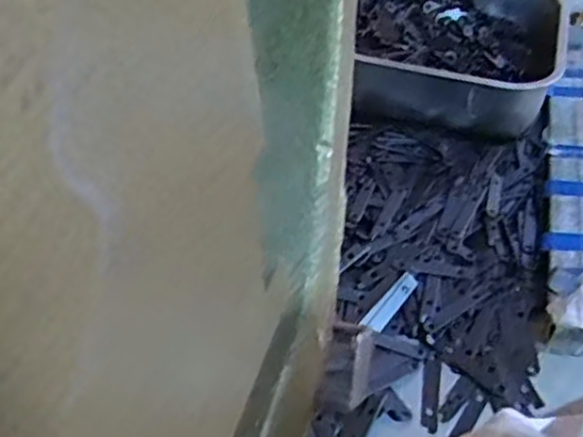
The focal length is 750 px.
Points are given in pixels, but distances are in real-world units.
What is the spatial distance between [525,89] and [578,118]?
87mm

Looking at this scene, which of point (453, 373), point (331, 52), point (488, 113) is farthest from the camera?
point (488, 113)

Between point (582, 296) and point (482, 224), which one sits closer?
point (582, 296)

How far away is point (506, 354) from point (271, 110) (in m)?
0.301

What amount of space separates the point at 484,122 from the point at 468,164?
36 mm

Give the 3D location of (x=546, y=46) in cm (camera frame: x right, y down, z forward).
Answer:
(21.5, -14.4, 62.9)

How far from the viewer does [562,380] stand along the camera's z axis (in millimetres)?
414

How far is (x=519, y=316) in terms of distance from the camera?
1.458ft

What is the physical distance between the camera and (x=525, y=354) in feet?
1.396

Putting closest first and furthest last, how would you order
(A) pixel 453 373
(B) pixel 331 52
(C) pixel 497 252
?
(B) pixel 331 52 → (A) pixel 453 373 → (C) pixel 497 252

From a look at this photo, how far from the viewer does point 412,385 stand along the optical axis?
0.416m

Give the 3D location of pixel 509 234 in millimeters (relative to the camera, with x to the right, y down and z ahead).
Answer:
(144, 10, 493)

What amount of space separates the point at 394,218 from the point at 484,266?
69 millimetres

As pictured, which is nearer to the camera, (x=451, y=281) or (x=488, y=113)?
(x=451, y=281)

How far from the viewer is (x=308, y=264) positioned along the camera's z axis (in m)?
0.173

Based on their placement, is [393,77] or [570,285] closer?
[570,285]

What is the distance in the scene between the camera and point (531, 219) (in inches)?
19.97

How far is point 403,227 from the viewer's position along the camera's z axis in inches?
19.55

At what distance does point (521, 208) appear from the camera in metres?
0.514

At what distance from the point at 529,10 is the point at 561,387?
0.360 metres

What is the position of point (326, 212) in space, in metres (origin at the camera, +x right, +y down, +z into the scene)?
(0.008, -0.001, 0.173)

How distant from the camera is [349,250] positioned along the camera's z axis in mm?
475

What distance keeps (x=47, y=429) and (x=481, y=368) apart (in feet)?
1.225
